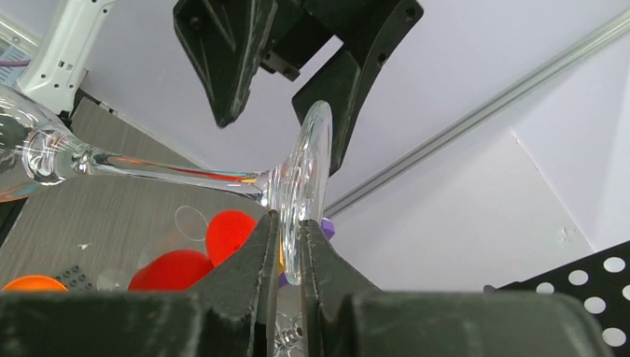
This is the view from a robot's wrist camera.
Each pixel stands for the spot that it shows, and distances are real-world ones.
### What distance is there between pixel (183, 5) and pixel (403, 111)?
About 84.2 centimetres

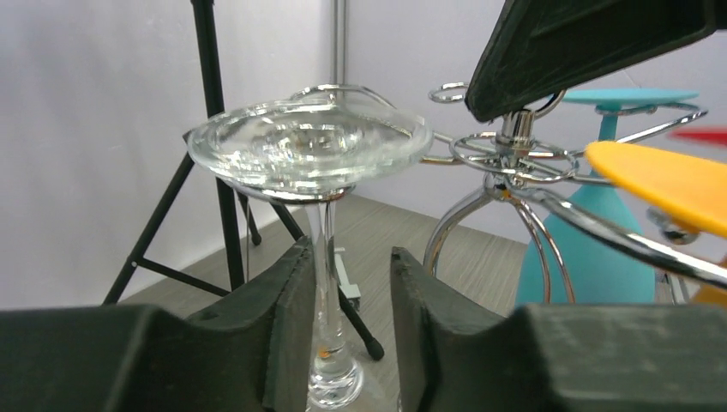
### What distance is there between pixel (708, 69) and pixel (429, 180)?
About 49.6 centimetres

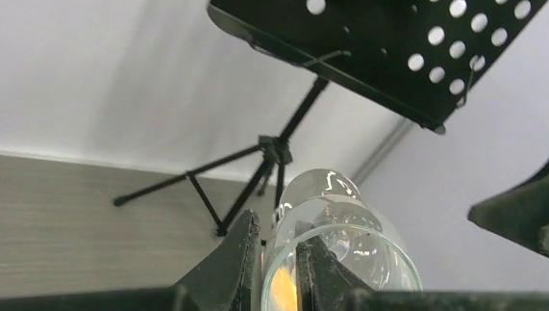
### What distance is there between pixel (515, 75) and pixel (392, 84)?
About 47.5 centimetres

